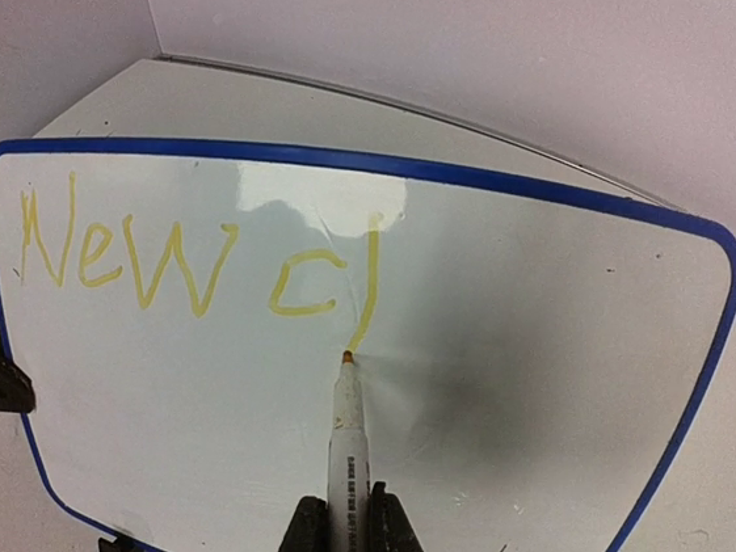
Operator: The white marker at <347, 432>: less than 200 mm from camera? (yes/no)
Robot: yes
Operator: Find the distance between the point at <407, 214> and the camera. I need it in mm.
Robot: Its depth is about 127 mm.
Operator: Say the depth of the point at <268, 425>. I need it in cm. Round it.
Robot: Its depth is about 16 cm.
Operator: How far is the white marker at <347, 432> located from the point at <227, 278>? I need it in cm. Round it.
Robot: I get 7 cm.
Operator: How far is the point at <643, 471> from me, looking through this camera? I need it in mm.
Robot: About 137 mm from the camera.
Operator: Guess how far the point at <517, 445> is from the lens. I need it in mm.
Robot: I'd say 142 mm.
